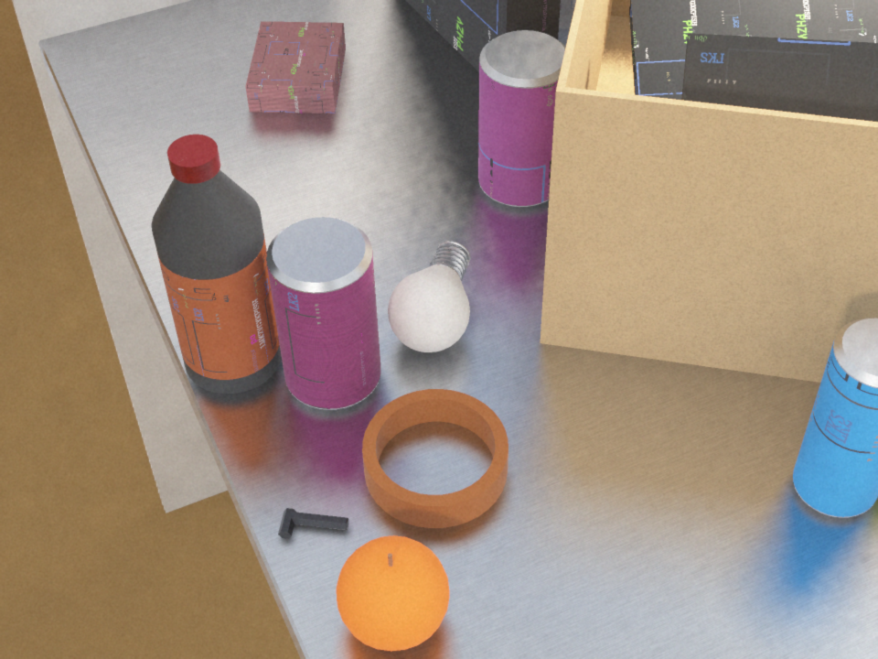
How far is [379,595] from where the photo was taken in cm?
73.2

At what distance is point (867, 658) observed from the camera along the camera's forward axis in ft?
2.506

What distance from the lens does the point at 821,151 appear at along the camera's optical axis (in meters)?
0.760

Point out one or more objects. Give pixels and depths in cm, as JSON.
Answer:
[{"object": "hex key", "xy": [309, 521], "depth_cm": 82.5}, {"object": "can", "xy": [326, 311], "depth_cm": 81.5}]

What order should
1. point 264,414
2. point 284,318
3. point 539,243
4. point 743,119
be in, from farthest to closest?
point 539,243 > point 264,414 > point 284,318 > point 743,119

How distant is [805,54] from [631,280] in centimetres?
17.7

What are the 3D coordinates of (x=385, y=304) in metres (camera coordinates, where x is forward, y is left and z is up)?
(0.956, 0.039, 0.018)

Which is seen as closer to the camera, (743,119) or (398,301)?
(743,119)

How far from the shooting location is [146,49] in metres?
1.166

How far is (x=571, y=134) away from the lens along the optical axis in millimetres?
787

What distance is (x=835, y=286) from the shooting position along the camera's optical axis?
32.83 inches

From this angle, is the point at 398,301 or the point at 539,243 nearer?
the point at 398,301

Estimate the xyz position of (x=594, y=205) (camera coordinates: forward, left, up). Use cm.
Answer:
(82.4, -9.7, 7.7)

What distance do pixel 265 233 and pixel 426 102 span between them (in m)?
0.198

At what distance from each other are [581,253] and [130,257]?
1.179ft

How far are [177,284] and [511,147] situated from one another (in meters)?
0.281

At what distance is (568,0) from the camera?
1155mm

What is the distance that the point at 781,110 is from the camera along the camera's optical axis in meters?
0.804
